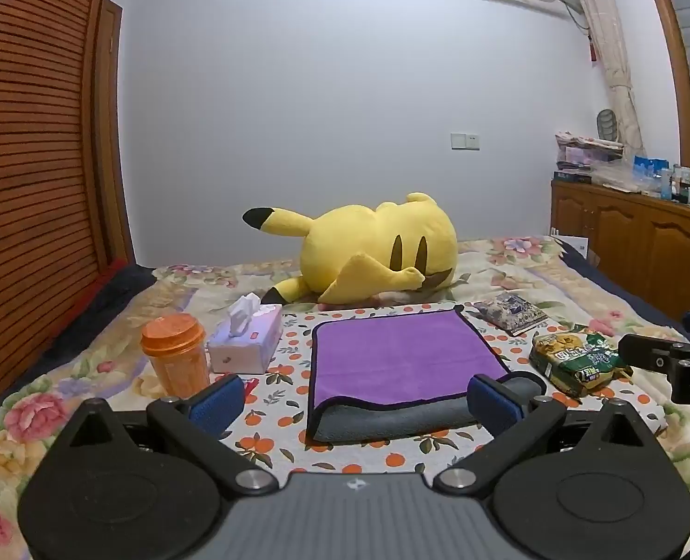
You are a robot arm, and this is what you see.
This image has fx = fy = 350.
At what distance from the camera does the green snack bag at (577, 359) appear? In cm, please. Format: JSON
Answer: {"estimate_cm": 40.6}
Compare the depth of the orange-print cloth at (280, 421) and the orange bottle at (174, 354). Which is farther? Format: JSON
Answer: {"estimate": "orange-print cloth"}
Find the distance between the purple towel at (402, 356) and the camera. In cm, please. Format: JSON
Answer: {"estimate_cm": 53.7}
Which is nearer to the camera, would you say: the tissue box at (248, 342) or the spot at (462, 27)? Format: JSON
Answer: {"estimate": "tissue box at (248, 342)"}
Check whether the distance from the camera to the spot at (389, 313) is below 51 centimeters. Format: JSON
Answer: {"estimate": false}
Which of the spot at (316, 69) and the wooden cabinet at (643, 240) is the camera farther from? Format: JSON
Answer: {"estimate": "spot at (316, 69)"}
